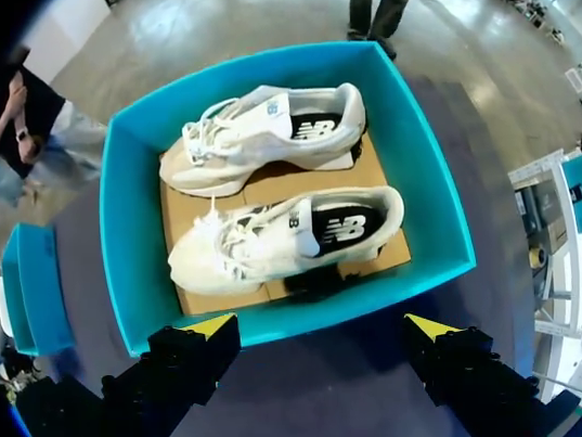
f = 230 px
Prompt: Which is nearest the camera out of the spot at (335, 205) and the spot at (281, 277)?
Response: The spot at (281, 277)

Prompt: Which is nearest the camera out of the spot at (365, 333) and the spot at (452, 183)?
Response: The spot at (452, 183)

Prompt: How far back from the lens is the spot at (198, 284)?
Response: ~245 mm

